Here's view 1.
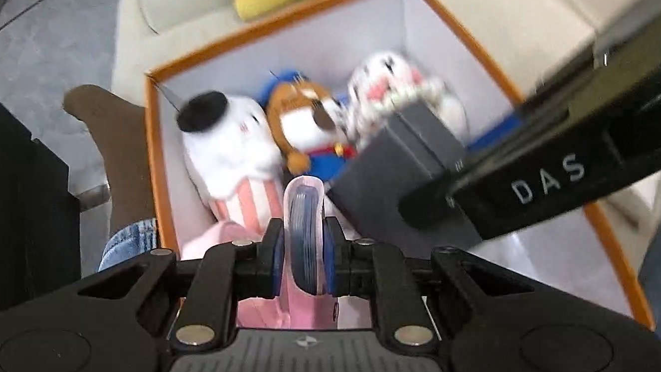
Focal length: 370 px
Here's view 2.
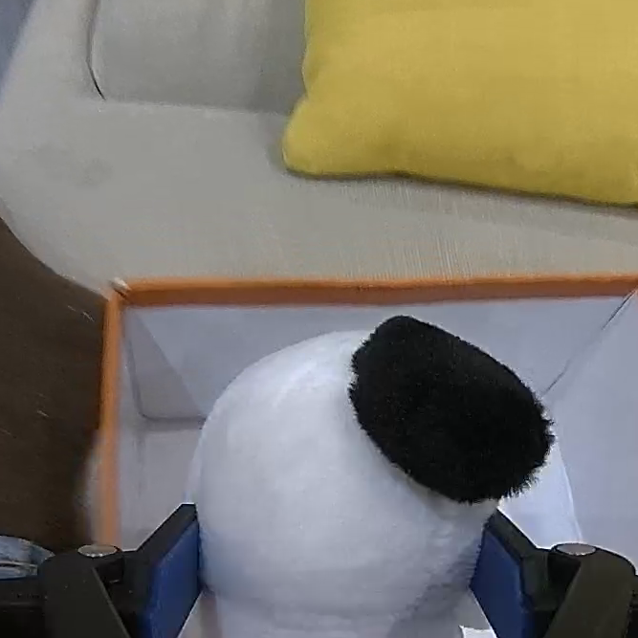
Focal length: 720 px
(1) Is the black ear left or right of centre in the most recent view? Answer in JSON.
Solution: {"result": "right"}
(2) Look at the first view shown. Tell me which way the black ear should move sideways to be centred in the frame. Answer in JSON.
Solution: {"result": "right"}
